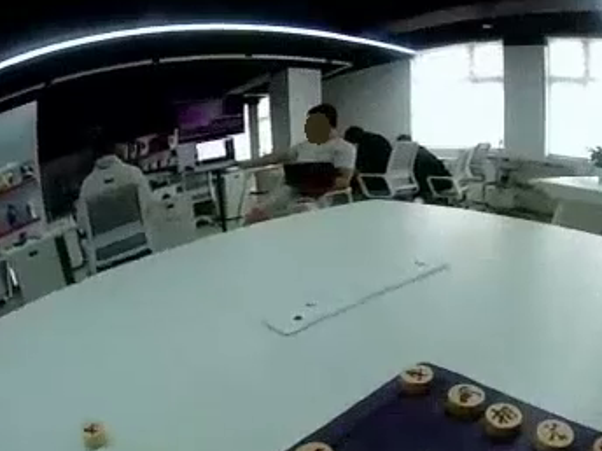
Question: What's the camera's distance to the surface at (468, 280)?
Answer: Approximately 18.2 in

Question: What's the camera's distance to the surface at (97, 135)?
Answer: Approximately 193.7 in

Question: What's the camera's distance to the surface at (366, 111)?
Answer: Approximately 244.8 in

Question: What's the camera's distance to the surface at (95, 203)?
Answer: Approximately 87.4 in

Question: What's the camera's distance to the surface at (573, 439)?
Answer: Approximately 6.4 in

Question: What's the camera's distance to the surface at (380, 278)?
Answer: Approximately 19.7 in

